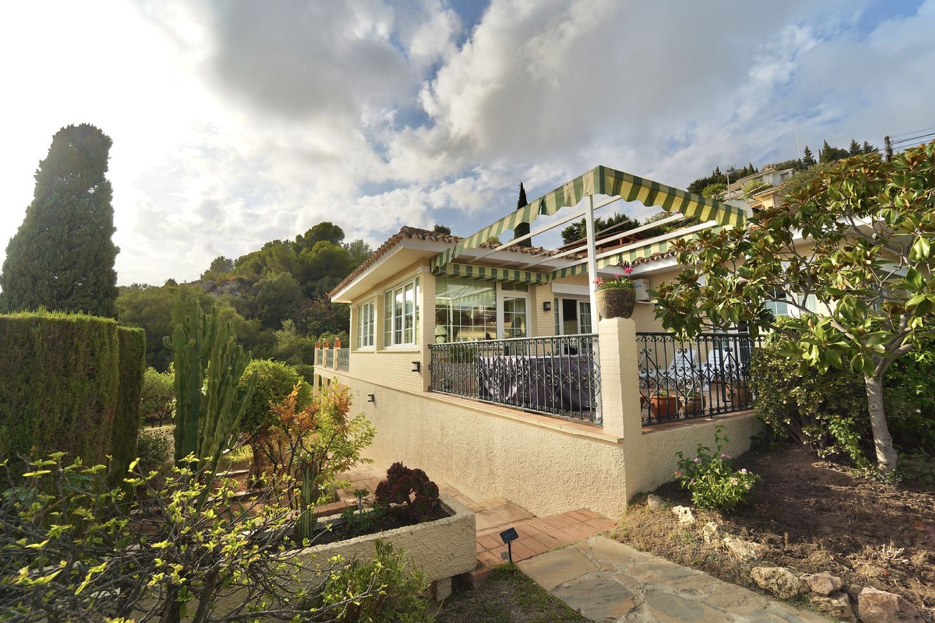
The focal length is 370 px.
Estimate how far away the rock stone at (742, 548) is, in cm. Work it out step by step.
Edges: (722, 543), (762, 555)
Actual span ≈ 36.9 cm
Span in the image = √((762 − 722)² + (555 − 543)²) = 42 px
Depth = focal length × actual span ÷ span in the image = 370 × 36.9 ÷ 42 = 325.1 cm
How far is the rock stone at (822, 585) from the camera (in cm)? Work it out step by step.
Edges: (801, 577), (843, 587)
Actual span ≈ 32.8 cm
Span in the image = √((843 − 801)² + (587 − 577)²) = 43 px
Depth = focal length × actual span ÷ span in the image = 370 × 32.8 ÷ 43 = 282.2 cm
